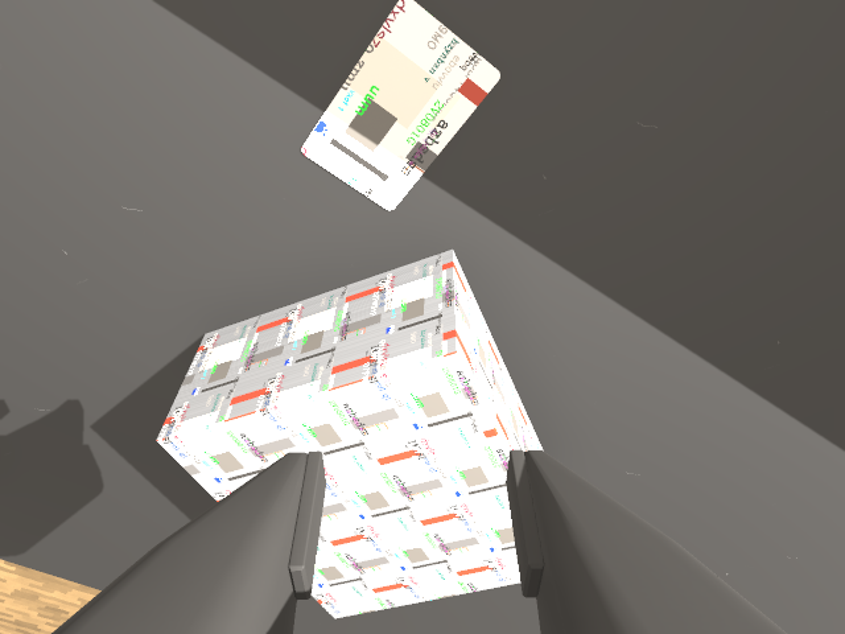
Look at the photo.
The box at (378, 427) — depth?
about 11.6 inches
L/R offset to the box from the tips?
left: 0.7 inches
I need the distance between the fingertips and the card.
about 8.4 inches
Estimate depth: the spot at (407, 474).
about 12.5 inches
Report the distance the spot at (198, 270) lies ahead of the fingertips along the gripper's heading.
about 8.6 inches
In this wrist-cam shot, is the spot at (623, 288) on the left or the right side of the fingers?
right
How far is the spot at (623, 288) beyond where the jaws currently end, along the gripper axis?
about 8.4 inches
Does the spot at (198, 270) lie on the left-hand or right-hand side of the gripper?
left
